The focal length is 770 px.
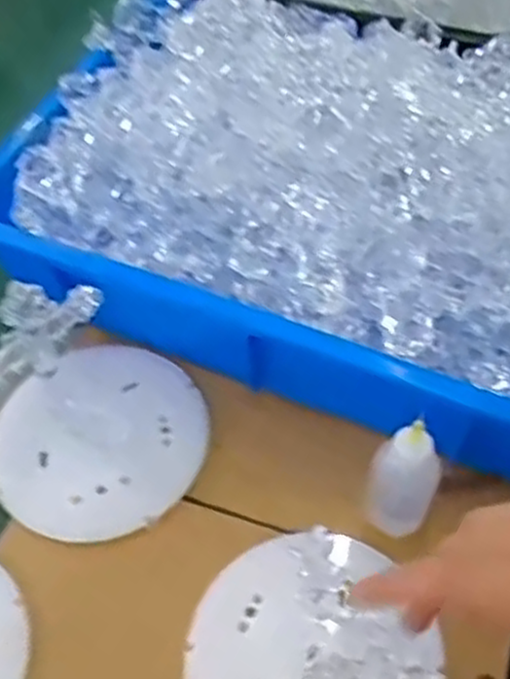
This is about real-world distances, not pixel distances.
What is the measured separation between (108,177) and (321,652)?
1.016 ft

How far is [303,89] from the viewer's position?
0.450 metres

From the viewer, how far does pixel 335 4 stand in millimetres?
571

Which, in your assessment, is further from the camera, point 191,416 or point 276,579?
point 191,416

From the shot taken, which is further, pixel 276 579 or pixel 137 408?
pixel 137 408

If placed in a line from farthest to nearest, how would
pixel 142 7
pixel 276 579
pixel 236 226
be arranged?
pixel 142 7 > pixel 236 226 > pixel 276 579

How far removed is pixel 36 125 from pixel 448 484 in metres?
0.358

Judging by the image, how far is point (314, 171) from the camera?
1.428 feet

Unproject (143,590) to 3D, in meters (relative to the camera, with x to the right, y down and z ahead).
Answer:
(-0.061, 0.139, 0.427)

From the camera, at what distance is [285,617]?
0.406m

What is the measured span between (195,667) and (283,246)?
0.233m

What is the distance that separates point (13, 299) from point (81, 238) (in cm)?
8.7

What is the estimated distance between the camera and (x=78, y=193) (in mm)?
483

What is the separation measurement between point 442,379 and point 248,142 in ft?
0.591

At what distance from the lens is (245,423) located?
0.492 meters

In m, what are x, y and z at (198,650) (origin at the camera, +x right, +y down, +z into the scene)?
(-0.030, 0.163, 0.405)

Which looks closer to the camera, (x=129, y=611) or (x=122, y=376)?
(x=129, y=611)

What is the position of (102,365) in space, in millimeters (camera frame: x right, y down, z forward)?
(-98, 17, 500)

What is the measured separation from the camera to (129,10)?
580 millimetres

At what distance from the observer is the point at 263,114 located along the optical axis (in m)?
0.451

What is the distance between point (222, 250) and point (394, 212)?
0.107 m

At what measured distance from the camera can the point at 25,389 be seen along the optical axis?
487mm

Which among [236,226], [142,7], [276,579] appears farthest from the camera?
[142,7]
